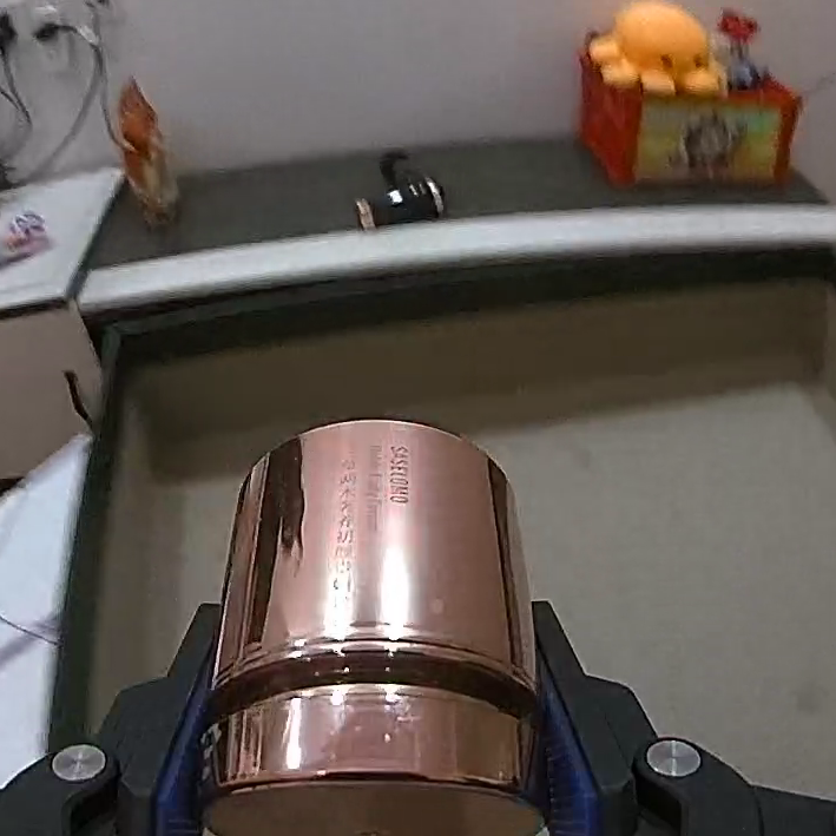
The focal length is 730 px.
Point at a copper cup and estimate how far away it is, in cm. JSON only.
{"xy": [374, 660], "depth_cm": 7.3}
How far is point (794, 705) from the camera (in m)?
0.176
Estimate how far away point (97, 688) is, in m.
0.170
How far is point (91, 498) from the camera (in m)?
0.200
